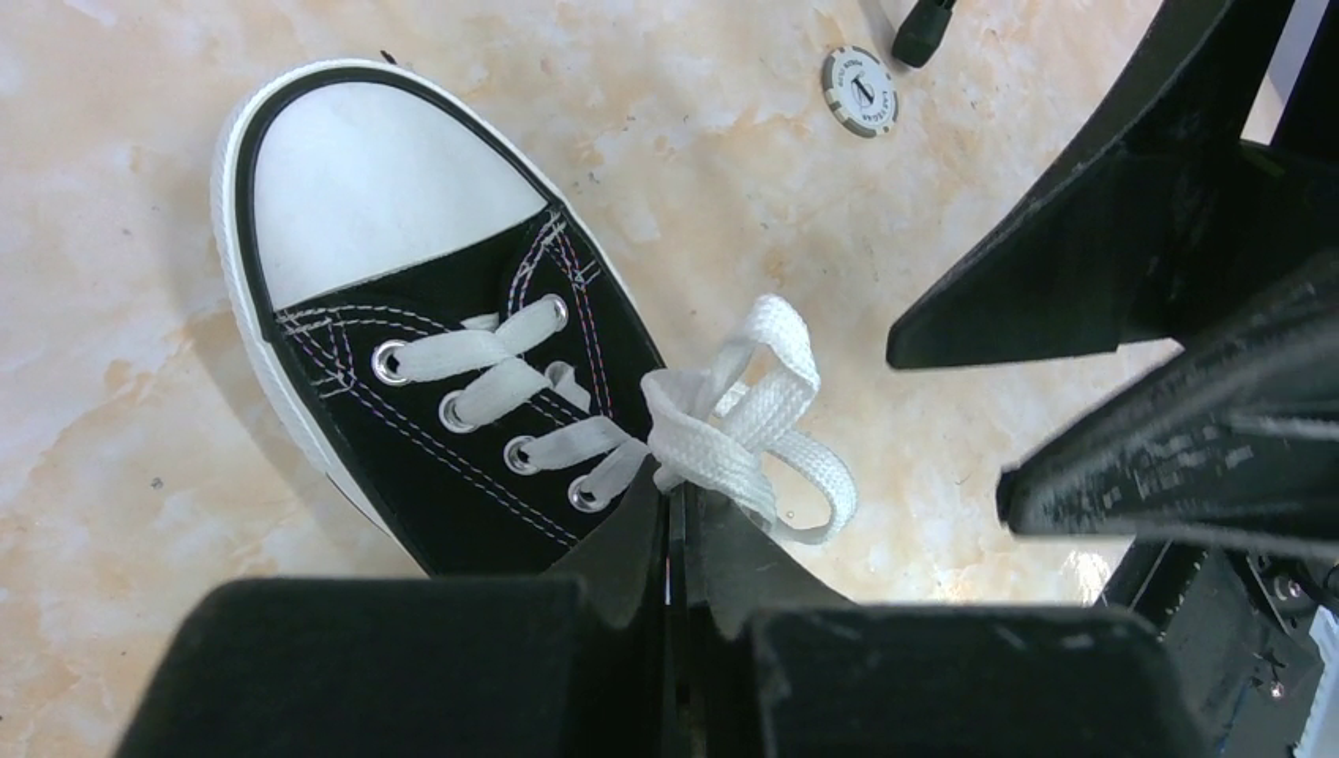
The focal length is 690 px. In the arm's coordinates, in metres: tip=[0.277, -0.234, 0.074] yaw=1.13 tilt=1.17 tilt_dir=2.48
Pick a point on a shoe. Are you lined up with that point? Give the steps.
Shoe: at (453, 354)
Spot straight below the gripper: (681, 467)
Offset right in the picture ≈ -0.048 m
Offset up in the picture ≈ 0.022 m
Picture right, in the arm's axes = (cos(yaw), sin(yaw)) = (cos(1.13), sin(1.13)) = (0.427, 0.904)
Picture up, in the arm's axes = (-sin(yaw), cos(yaw)) = (-0.904, 0.427)
Move = offset right × picture right + offset up × picture up = -0.048 × (0.427, 0.904) + 0.022 × (-0.904, 0.427) = (-0.040, -0.034) m
Target = tip + move = (0.277, -0.234) + (-0.040, -0.034) = (0.237, -0.268) m
Length of the move = √((-0.040)² + (-0.034)²) = 0.052 m
Lined up (within 0.02 m)? 0.052 ≥ 0.02, so no
